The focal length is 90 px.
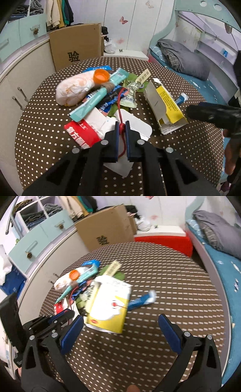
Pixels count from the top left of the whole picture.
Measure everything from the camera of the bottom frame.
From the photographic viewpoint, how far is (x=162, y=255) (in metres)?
0.23

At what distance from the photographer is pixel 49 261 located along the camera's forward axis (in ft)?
1.76

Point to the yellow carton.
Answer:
[109,304]

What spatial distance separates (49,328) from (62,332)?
0.09 meters

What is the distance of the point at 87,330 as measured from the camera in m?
0.17

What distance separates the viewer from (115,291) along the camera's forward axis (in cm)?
16.1

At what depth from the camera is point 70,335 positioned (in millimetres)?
68

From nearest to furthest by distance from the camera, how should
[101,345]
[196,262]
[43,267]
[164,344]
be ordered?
[164,344] → [101,345] → [43,267] → [196,262]

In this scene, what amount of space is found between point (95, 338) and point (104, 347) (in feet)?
0.09

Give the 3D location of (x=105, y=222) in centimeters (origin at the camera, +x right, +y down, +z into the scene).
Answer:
(-12.4, -55.4, 62.0)

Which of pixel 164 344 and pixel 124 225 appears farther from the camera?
pixel 124 225

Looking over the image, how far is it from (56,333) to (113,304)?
0.10 m

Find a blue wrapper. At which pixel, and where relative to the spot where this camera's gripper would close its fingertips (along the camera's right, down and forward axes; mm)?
[141, 299], offset (34, -18, 24)

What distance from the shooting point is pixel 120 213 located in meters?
0.60

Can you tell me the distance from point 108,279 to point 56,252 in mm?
719

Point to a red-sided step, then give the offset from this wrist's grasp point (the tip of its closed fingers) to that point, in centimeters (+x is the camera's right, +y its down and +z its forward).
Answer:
(164, 241), offset (53.8, -63.2, 82.9)

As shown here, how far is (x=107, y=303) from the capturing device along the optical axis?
0.481 ft

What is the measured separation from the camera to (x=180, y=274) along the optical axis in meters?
0.18

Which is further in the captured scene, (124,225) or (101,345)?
(124,225)

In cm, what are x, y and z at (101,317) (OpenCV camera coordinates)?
(-3.0, 4.4, 13.5)
